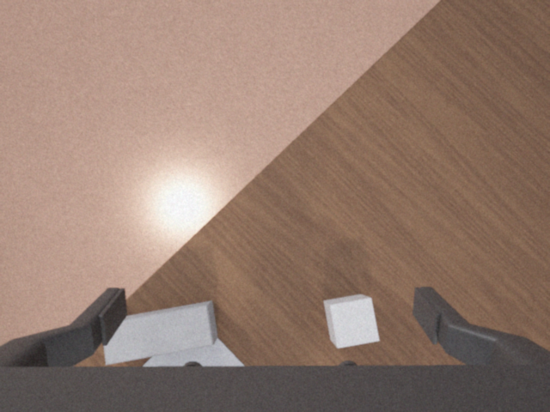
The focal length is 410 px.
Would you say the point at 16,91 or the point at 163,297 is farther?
the point at 16,91

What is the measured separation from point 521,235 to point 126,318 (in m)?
0.460

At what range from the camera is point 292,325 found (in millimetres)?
469

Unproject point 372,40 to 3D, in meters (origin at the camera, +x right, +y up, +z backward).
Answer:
(0.335, 0.568, -1.409)

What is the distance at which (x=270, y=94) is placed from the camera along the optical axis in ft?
4.504

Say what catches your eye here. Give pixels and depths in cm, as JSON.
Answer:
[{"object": "cube", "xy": [351, 320], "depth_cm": 42.8}, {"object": "block", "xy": [162, 333], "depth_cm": 42.1}]

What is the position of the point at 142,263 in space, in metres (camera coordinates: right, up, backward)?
(-0.417, -0.180, -1.290)

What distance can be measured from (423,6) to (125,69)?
1.044 metres

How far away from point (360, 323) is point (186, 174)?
100.3cm

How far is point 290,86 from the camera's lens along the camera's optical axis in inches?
54.28

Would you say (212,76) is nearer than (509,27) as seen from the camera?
No

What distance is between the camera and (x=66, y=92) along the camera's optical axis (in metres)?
1.352

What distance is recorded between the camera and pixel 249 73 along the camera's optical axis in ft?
4.528

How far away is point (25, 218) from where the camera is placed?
4.252 ft

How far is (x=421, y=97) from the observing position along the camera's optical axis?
1.668ft

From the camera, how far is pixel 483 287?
48.1 centimetres

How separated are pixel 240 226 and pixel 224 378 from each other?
0.400m
